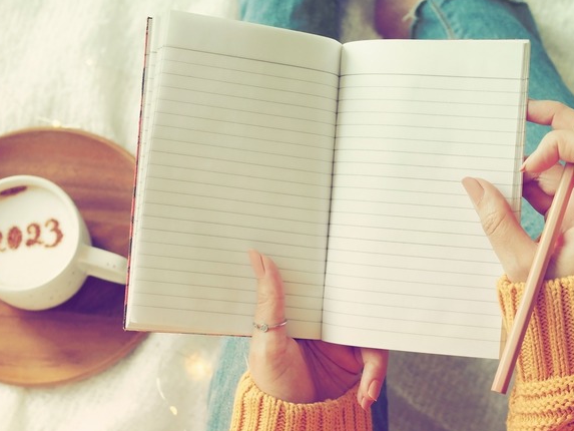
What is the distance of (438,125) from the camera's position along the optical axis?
1.55 ft

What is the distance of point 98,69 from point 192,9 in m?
0.16

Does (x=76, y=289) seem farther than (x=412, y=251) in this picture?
Yes

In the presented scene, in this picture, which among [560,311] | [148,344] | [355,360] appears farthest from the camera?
[148,344]

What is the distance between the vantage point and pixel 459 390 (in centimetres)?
77

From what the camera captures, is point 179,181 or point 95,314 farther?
point 95,314

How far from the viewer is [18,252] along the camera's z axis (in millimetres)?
553

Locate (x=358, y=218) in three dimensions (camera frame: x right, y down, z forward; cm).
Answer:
(6, 0, 48)

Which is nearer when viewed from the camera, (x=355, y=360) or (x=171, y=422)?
(x=355, y=360)

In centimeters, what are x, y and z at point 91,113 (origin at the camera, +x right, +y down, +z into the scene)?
(-25, -13, 77)

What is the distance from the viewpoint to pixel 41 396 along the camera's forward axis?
68 centimetres

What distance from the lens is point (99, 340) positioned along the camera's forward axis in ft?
1.95

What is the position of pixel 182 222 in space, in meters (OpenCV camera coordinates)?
(-0.08, 0.01, 0.47)

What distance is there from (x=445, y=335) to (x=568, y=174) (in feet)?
0.50

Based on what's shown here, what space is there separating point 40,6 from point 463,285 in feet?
2.21

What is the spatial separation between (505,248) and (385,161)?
0.37 feet

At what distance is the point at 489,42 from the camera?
47cm

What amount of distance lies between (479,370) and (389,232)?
0.39 m

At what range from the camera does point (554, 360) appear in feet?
1.48

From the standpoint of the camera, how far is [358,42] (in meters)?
0.49

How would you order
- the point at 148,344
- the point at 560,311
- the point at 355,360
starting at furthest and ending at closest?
the point at 148,344, the point at 355,360, the point at 560,311

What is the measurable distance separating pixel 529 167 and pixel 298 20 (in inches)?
15.3

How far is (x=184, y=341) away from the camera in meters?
0.73
